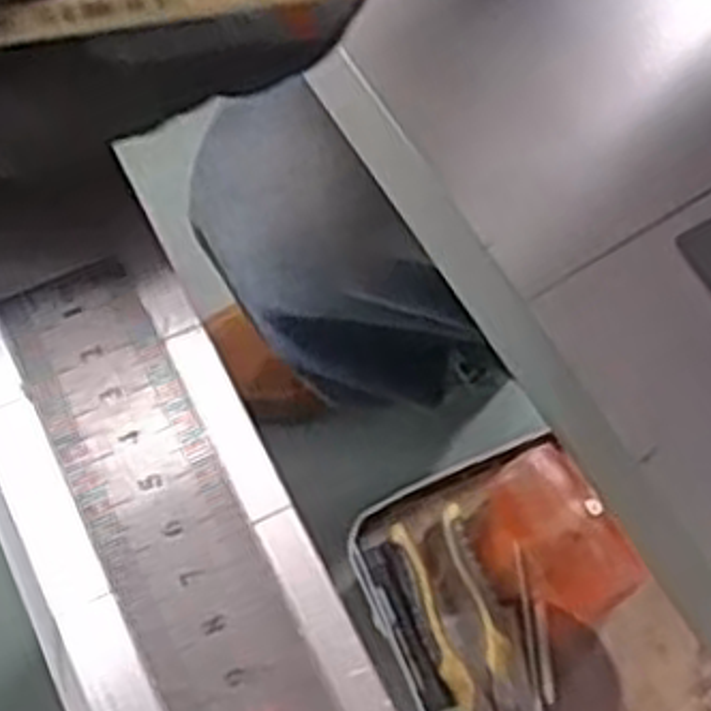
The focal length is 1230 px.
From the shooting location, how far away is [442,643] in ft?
2.694

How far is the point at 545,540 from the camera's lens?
81.5 centimetres

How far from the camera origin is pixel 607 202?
1.274ft

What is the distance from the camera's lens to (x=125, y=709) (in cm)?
25.2

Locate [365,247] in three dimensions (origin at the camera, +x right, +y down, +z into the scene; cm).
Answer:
(0.4, -4.3, 48.4)

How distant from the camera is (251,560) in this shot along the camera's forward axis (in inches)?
11.52

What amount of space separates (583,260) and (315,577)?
16.6 cm

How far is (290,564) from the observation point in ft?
0.823

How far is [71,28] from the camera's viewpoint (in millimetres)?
220

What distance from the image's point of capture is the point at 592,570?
79.8cm

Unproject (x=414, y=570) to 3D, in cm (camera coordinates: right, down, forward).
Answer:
(3.7, 13.7, 83.5)

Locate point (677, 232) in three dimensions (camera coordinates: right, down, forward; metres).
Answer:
(0.099, -0.039, 0.381)

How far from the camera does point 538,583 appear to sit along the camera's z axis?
0.839 metres
